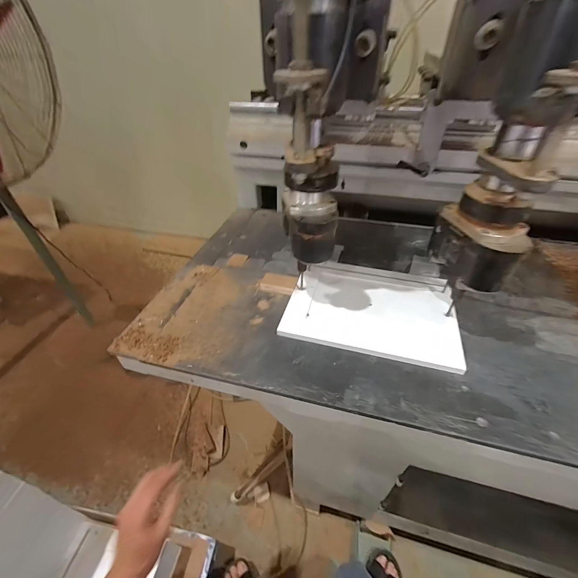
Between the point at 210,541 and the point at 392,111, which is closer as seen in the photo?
the point at 392,111

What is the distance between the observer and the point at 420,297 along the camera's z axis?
0.55 m

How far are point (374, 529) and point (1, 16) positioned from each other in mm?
1716

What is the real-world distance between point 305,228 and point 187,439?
100.9 centimetres

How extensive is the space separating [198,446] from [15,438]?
0.68 metres

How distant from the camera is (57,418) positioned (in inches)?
45.38

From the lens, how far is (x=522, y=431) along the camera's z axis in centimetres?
37.2

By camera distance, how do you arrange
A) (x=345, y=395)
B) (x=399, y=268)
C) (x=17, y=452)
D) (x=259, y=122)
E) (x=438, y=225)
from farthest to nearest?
(x=17, y=452) > (x=259, y=122) > (x=399, y=268) > (x=438, y=225) > (x=345, y=395)

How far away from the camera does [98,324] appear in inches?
59.77

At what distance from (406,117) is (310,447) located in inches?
29.27

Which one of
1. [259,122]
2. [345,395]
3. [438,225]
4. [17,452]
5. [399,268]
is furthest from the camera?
[17,452]

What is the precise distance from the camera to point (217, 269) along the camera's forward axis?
0.64 metres

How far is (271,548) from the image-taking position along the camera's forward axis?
2.865ft

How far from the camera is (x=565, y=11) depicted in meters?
0.28

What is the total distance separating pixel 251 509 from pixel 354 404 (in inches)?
30.76

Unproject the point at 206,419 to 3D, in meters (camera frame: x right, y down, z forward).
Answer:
(-0.321, 0.506, 1.151)

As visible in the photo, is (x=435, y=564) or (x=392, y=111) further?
(x=435, y=564)

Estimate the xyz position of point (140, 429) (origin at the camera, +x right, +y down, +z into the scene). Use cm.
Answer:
(-56.3, 53.1, 112.1)

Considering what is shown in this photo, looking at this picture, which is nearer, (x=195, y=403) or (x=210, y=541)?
(x=210, y=541)

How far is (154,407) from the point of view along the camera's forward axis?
1175 mm

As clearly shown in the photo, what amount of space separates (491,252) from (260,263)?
42.3 cm

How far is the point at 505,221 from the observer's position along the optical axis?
39.6cm

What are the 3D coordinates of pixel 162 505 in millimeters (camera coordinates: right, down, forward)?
(-170, 290, 397)
